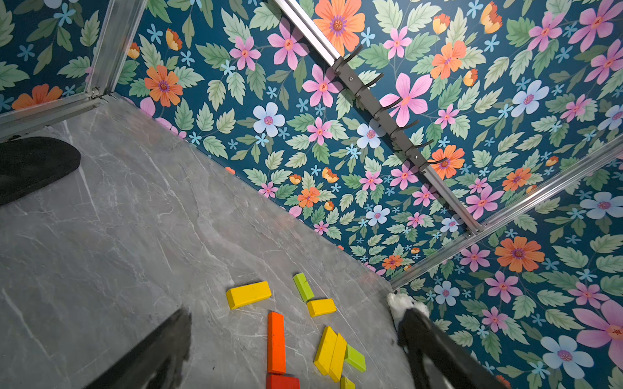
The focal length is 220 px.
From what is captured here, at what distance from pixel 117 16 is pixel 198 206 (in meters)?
0.400

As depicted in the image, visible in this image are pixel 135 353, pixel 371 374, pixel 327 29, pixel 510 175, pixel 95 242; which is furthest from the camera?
pixel 510 175

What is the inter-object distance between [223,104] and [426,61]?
515 mm

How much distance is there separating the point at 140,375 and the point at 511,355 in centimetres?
96.8

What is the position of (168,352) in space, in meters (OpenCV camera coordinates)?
(-0.046, 0.052, 0.077)

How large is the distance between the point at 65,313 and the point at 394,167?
2.475 ft

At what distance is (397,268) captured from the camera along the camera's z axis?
961 mm

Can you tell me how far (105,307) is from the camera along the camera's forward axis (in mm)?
268

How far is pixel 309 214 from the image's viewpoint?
770 mm

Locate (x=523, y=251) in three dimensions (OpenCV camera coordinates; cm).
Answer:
(72.8, 17.0, 70.9)

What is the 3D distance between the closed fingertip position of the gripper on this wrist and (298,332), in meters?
0.414

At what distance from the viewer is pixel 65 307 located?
9.65 inches

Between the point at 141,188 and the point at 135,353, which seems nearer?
the point at 135,353

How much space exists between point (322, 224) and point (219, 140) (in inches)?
17.08

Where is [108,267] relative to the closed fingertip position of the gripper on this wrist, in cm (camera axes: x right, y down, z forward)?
(-26.1, 4.1, 20.0)

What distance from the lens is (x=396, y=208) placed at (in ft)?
2.581

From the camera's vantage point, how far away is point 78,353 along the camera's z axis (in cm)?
23.0

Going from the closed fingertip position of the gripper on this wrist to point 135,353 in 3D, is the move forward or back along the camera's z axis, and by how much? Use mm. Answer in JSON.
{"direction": "back", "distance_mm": 28}

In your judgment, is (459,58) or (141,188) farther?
(459,58)

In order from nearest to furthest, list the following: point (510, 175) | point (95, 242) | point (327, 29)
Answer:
point (95, 242) < point (327, 29) < point (510, 175)

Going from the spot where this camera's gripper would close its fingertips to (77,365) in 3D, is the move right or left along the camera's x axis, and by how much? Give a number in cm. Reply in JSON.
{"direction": "left", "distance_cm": 23.3}

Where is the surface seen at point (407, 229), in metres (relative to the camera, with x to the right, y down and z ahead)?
(0.412, 0.123, 0.840)

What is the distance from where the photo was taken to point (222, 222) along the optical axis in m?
0.490

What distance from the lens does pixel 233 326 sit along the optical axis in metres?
0.364

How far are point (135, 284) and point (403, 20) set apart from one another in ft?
2.258

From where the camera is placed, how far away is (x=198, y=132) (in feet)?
1.967

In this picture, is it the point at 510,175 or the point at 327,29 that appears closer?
the point at 327,29
